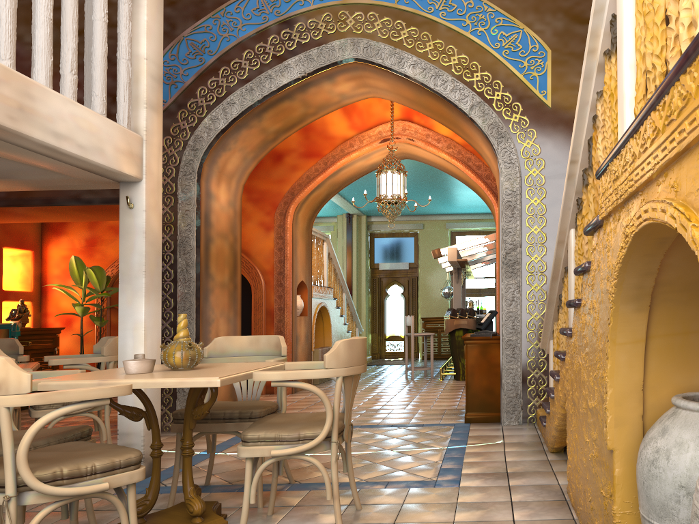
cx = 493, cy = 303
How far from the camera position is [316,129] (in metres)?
10.1

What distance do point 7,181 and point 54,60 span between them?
3.28 meters

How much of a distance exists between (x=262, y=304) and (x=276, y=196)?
191 cm

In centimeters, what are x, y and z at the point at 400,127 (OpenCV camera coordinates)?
(-159, -303, 1001)

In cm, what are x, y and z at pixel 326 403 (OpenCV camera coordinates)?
(-91, 56, 328)

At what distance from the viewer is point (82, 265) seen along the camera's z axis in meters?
9.60

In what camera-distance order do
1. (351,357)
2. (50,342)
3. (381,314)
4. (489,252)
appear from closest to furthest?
(351,357), (50,342), (489,252), (381,314)

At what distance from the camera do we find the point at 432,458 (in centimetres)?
527

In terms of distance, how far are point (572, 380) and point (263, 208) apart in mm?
8083

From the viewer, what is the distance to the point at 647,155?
1.92 m

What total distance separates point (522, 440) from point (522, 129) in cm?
363

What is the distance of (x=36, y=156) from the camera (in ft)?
13.2

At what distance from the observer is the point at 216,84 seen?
6.99m

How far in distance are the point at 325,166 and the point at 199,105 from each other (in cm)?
325

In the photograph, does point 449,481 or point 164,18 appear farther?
point 164,18

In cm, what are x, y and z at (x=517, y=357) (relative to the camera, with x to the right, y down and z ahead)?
(33, 63, 682)

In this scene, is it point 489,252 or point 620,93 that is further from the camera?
point 489,252

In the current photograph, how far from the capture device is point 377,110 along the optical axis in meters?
9.92

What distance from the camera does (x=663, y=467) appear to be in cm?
217

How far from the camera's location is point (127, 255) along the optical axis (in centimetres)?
481

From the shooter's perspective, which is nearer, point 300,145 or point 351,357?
point 351,357

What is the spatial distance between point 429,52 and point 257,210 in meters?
4.79

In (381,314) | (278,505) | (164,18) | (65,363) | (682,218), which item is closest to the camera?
(682,218)
